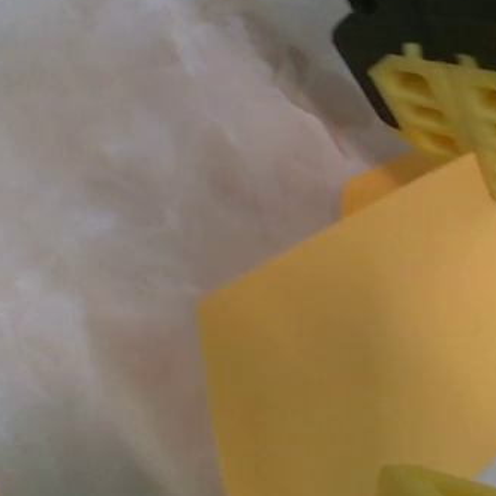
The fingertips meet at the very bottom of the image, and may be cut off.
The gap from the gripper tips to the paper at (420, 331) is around 7.0 cm.
